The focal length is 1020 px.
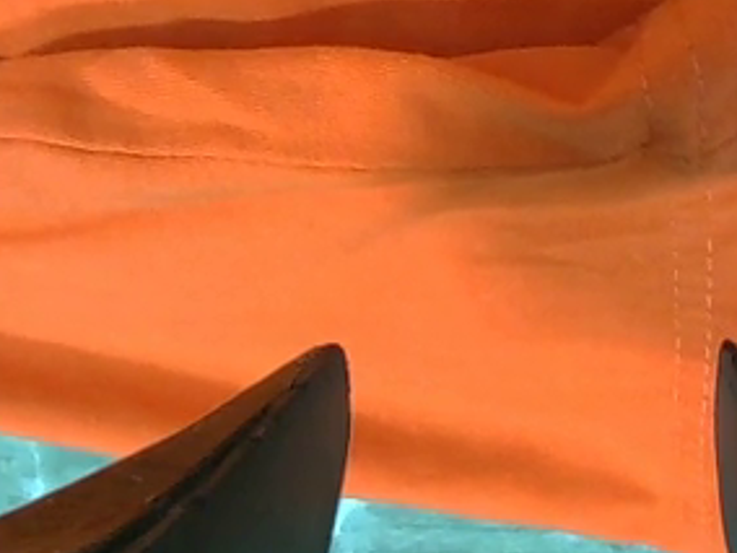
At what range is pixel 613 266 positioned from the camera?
16.5cm

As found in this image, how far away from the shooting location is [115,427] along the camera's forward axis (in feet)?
0.776

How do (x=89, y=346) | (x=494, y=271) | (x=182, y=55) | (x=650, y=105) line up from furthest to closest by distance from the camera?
(x=89, y=346)
(x=494, y=271)
(x=182, y=55)
(x=650, y=105)

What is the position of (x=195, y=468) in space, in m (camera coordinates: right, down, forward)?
(-0.016, 0.018, 0.102)

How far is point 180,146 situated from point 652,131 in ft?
0.222

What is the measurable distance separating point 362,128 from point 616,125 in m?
0.034

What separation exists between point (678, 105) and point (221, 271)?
9.8 centimetres

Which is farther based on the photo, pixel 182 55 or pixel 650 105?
pixel 182 55

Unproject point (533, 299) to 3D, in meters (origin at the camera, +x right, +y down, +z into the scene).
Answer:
(0.029, 0.004, 0.177)

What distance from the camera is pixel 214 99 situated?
14.8 centimetres

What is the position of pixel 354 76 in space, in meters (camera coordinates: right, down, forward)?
(-0.002, -0.026, 0.136)

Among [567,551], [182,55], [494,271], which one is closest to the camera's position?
[182,55]

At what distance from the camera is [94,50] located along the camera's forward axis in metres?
0.171

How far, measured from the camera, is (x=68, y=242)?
0.201 meters

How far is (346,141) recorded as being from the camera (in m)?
0.143

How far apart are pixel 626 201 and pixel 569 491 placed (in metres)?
0.082

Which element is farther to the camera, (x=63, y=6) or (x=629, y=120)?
(x=63, y=6)

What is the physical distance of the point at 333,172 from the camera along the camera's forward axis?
15.1 centimetres

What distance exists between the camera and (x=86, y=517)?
0.092 m

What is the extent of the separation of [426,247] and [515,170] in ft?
0.105

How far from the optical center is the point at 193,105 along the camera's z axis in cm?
15.0

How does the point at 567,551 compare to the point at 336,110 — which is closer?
the point at 336,110
